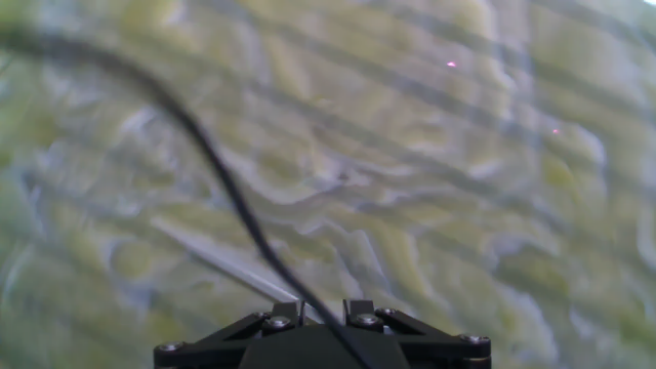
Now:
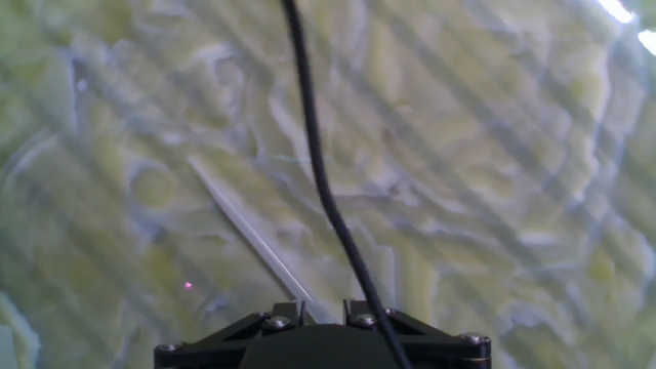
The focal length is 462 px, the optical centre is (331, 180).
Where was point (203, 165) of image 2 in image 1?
[167, 222]
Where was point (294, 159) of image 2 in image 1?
[246, 185]
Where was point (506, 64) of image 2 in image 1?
[395, 26]
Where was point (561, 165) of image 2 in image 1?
[478, 95]
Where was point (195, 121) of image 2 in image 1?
[144, 186]
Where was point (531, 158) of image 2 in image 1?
[451, 100]
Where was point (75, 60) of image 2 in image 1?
[23, 175]
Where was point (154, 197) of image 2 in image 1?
[135, 268]
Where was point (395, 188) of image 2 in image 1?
[343, 175]
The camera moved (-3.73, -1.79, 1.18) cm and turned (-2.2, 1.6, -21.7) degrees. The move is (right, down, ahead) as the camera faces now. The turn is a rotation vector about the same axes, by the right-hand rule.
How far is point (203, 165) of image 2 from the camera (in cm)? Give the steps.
Same point in image 1: (167, 222)
Lens distortion: small
With the camera's turn undone = (167, 222) rotated by (2.2, -1.6, 21.7) degrees = (152, 138)
Shift in x = 152 - 203 = -51 px
Pixels from centre = 152 - 331 = -179 px
Depth = (focal length × move right - pixels from centre × move ahead) / shift = (462 × (-3.73) - (-179) × 1.18) / (-51) = (-1723.26 - (-211.22)) / (-51) = -1512.04 / (-51) = 29.6 cm
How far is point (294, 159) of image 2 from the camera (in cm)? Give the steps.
Same point in image 1: (246, 185)
Lens distortion: small
With the camera's turn undone = (246, 185) rotated by (2.2, -1.6, 21.7) degrees = (240, 133)
Shift in x = 240 - 294 = -54 px
Pixels from centre = 240 - 331 = -91 px
Depth = (focal length × move right - pixels from centre × move ahead) / shift = (462 × (-3.73) - (-91) × 1.18) / (-54) = (-1723.26 - (-107.38)) / (-54) = -1615.88 / (-54) = 29.9 cm
